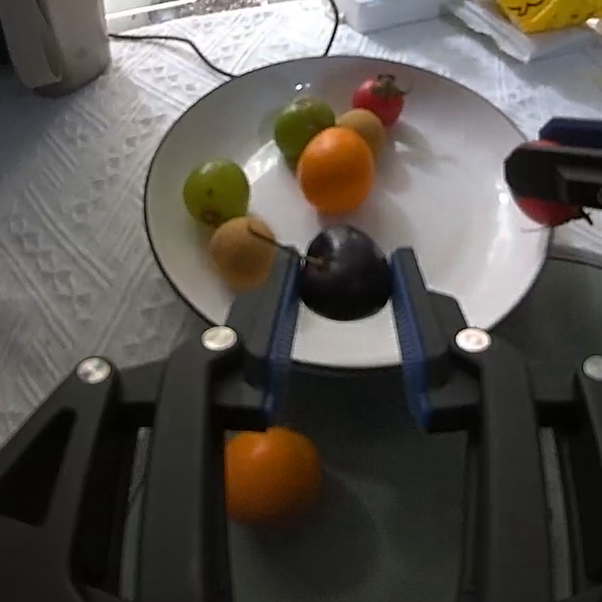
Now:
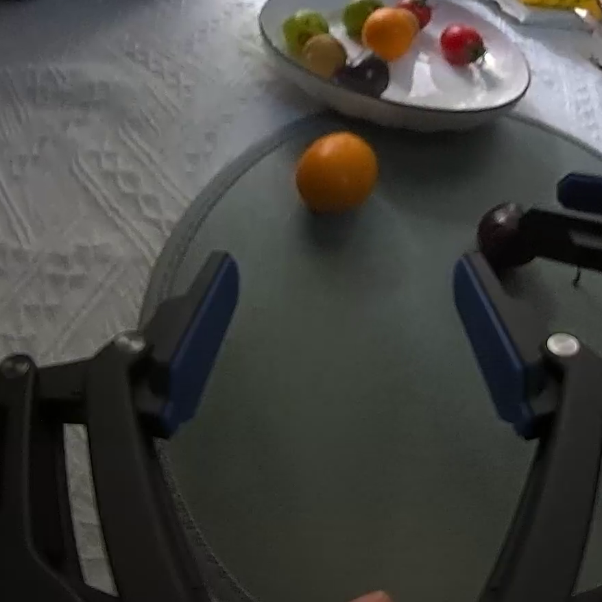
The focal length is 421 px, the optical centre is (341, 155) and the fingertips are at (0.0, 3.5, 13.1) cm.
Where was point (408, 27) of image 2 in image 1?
[364, 156]
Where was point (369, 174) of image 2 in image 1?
[308, 470]
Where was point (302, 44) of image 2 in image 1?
[209, 230]
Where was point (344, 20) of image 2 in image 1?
[277, 141]
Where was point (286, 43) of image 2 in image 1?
[192, 222]
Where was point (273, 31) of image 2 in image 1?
[171, 203]
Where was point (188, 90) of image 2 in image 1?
[83, 305]
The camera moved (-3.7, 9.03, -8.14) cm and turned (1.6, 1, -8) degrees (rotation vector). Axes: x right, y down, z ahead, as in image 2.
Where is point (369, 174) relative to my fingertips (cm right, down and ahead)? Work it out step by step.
Match in image 1: (308, 470)
Lens distortion: too large to triangulate
Depth by eye ≈ 17.2 cm
Right of the camera = (x − centre x) × depth / focal length = (369 − 341) × 17.2 / 421 = 1.1 cm
Down from the camera = (y − centre y) × depth / focal length = (174 − 155) × 17.2 / 421 = 0.8 cm
Offset = (right, down, depth) − fingertips = (1.1, 0.8, 17.2) − (0.0, 3.5, 13.1) = (1.1, -2.7, 4.1) cm
Between the fingers? no
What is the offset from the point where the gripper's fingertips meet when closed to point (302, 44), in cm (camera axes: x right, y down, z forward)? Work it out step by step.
Match in image 1: (209, 230)
Lens distortion: small
Corrected for the turn = (209, 230) rotated by (-1.6, -1, 8) degrees = (190, 223)
Disparity in y = 223 − 44 = 179 px
Pixels from centre = 223 − 155 = 68 px
Depth = (focal length × move down − pixels from centre × move ahead) / disparity = (421 × 9.03 − 68 × (-8.14)) / 179 = (3801.63 − (-553.52)) / 179 = 4355.15 / 179 = 24.3 cm
Right of the camera ≈ -2.4 cm
Down from the camera ≈ -6.6 cm
Offset = (right, down, depth) − fingertips = (-2.4, -6.6, 24.3) − (0.0, 3.5, 13.1) = (-2.4, -10.1, 11.2) cm
Between the fingers? no
